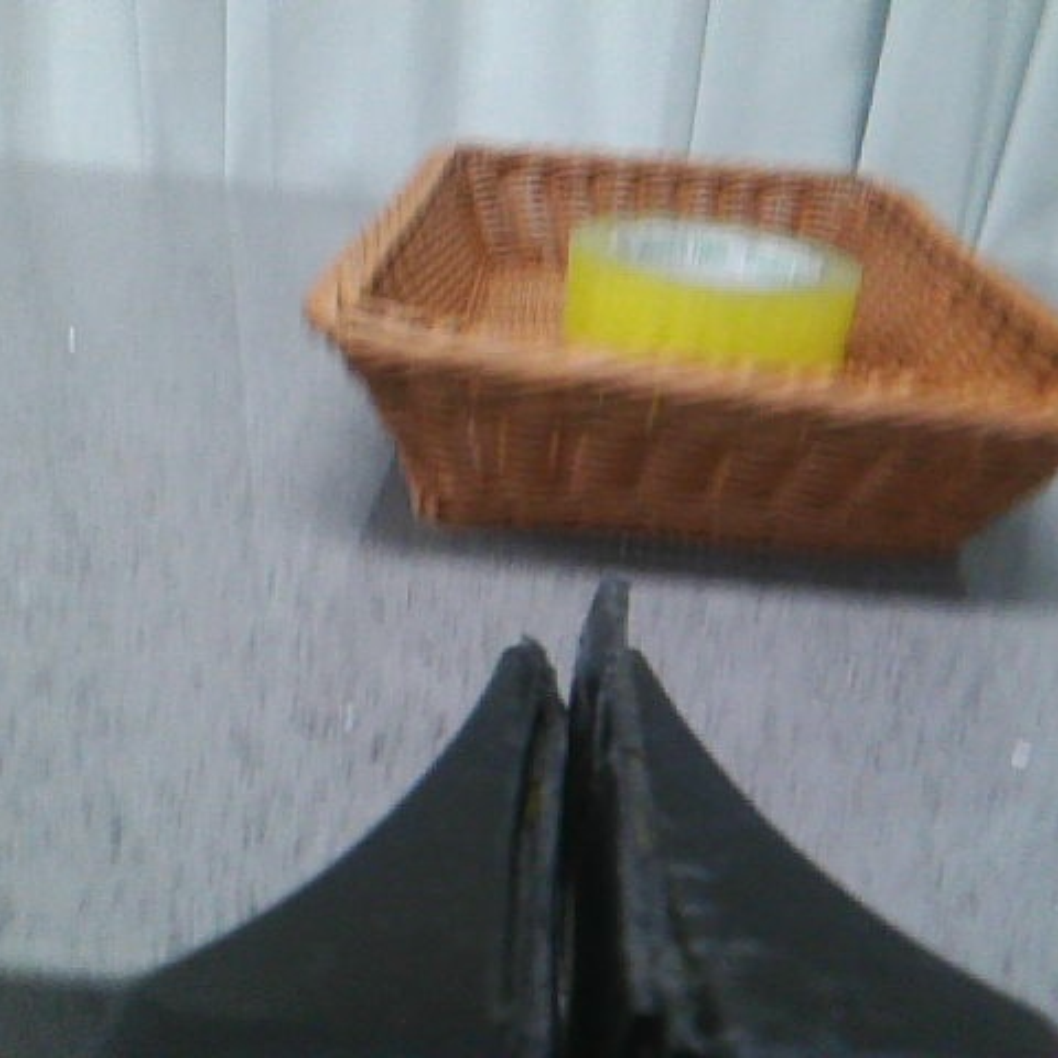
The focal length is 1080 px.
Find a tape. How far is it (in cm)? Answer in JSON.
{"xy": [730, 296], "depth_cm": 36.4}
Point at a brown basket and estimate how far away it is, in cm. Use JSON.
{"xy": [966, 395], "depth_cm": 28.6}
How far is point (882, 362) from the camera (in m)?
0.458
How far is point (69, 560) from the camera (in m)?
0.297
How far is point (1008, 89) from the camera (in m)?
0.721
